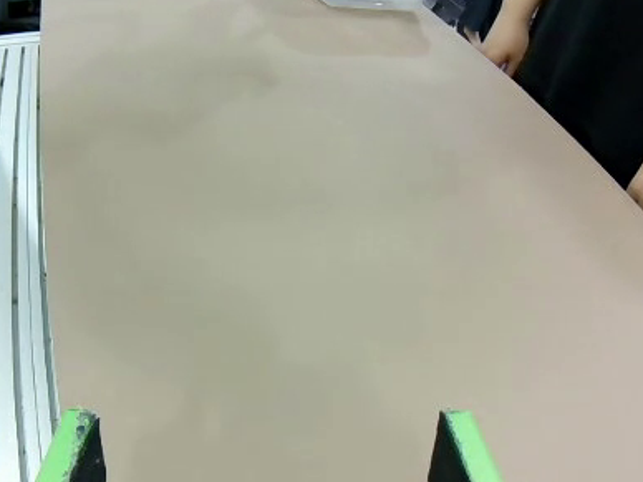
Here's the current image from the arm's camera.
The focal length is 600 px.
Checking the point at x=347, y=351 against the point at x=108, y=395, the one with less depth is the point at x=108, y=395.
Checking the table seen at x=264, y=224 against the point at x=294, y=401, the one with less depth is the point at x=294, y=401.
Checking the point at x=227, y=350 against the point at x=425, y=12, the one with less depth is the point at x=227, y=350.
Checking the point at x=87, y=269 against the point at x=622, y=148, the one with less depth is the point at x=87, y=269.
